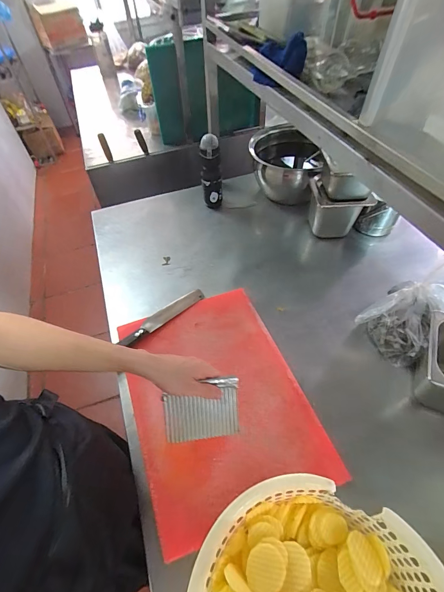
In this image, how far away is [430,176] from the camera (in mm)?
350

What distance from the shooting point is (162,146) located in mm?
1445

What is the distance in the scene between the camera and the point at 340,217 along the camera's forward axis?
42.23 inches

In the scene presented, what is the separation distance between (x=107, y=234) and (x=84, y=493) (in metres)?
0.839

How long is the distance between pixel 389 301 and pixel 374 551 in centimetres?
44.8

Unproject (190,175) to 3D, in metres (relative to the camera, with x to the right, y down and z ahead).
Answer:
(-0.134, -0.501, 1.290)

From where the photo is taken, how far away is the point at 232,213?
1.114 metres

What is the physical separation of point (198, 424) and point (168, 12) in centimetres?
132.6

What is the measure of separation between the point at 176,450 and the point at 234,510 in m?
0.186

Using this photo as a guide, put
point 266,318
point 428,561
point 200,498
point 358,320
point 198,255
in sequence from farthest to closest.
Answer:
1. point 198,255
2. point 266,318
3. point 358,320
4. point 200,498
5. point 428,561

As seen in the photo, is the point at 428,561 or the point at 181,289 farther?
the point at 181,289

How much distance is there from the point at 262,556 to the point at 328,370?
40.0 centimetres

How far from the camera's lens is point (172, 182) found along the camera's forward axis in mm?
1316

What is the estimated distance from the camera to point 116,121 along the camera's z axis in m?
2.095

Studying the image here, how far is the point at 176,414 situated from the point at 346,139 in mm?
500

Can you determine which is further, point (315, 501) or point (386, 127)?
point (315, 501)

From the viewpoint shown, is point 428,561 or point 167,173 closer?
point 428,561

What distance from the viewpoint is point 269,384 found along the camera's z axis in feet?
2.170

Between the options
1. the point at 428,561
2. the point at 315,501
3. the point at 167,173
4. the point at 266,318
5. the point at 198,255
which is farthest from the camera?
the point at 167,173

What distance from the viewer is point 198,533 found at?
494 mm

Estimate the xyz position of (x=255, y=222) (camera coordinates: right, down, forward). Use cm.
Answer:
(11.8, -26.0, 110.7)

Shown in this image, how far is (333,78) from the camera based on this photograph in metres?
0.581

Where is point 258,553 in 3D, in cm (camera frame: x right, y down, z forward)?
(5.2, 37.3, 42.0)
